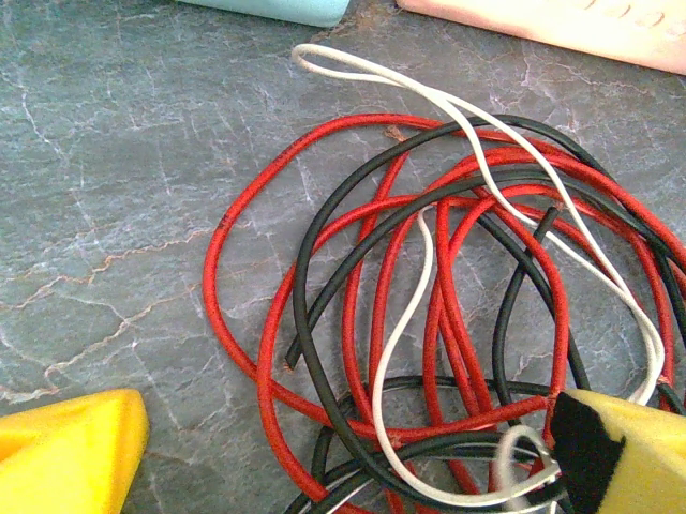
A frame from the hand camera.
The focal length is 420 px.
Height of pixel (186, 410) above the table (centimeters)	0.0
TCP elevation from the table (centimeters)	1.6
